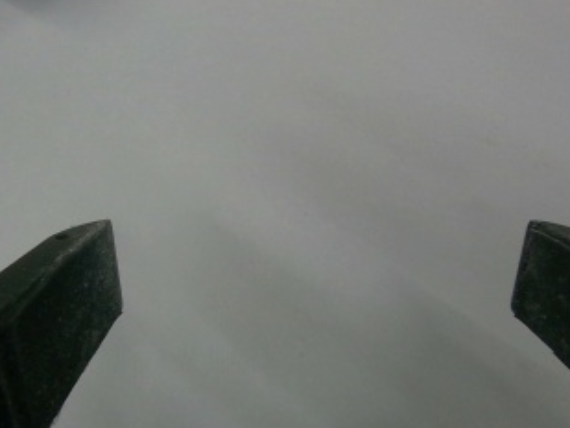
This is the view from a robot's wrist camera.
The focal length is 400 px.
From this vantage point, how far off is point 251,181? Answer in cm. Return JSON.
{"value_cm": 14.1}
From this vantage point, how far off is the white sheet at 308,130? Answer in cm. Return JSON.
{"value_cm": 15.0}
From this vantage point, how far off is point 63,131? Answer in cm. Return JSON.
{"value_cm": 15.6}
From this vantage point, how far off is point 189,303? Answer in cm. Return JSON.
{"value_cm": 12.2}
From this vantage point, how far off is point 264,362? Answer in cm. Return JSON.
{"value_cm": 11.4}
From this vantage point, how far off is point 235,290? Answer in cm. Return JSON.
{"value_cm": 12.4}
